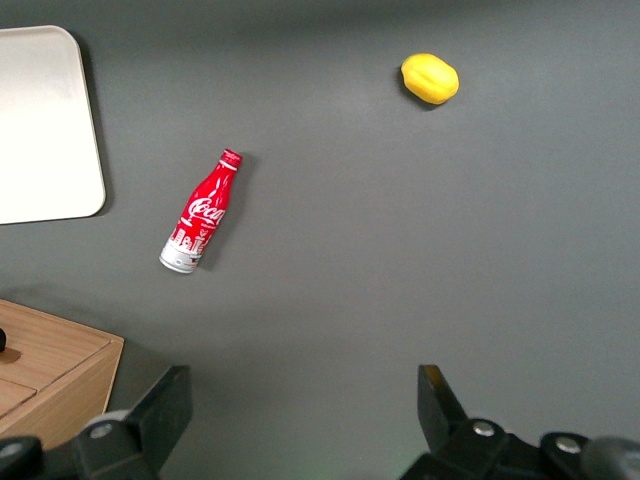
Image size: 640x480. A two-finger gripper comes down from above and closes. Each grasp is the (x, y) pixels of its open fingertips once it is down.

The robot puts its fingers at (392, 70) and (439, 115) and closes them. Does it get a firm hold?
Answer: No

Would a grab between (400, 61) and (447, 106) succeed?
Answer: Yes

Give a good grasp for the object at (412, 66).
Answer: [[412, 102], [442, 57]]

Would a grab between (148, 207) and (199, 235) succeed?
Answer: No

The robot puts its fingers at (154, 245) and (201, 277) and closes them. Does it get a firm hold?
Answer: No

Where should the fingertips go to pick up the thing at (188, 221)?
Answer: [[185, 198], [228, 222]]

